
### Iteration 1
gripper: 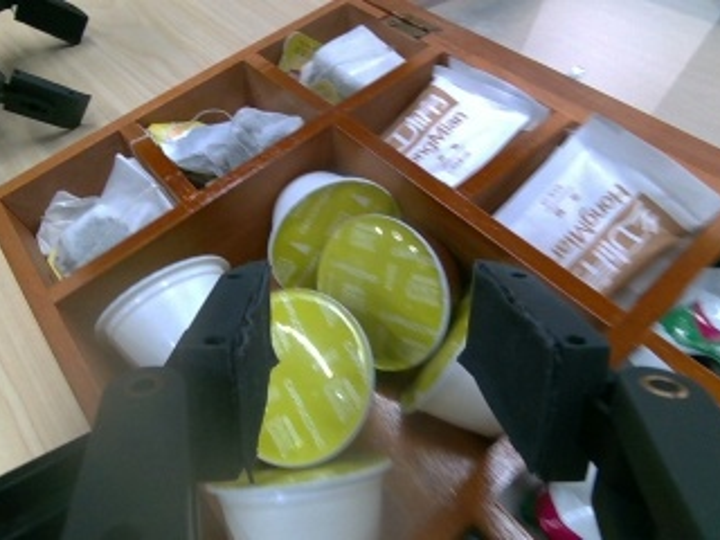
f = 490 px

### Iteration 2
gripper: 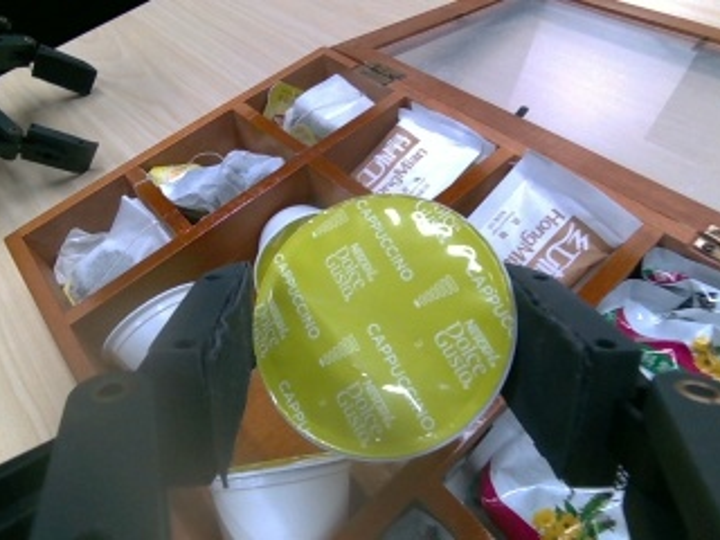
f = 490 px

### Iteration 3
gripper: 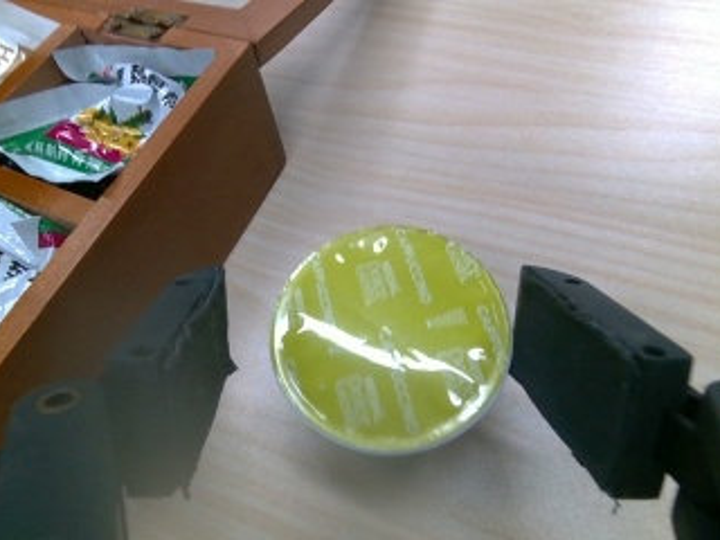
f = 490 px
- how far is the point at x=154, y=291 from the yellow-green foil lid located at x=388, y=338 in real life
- 0.077 m
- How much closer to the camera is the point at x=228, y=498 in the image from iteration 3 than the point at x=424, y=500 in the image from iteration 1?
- 0.031 m
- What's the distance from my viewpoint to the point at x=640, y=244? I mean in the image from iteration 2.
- 0.177 m
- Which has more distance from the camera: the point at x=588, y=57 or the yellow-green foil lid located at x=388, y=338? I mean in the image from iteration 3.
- the point at x=588, y=57
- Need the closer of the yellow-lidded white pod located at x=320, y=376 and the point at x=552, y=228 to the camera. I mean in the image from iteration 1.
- the yellow-lidded white pod located at x=320, y=376
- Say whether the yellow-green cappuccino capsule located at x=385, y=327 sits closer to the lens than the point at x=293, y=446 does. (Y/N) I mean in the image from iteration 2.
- Y
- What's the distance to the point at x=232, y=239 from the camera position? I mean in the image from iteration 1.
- 0.193 m
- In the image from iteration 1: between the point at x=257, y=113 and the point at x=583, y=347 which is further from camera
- the point at x=257, y=113
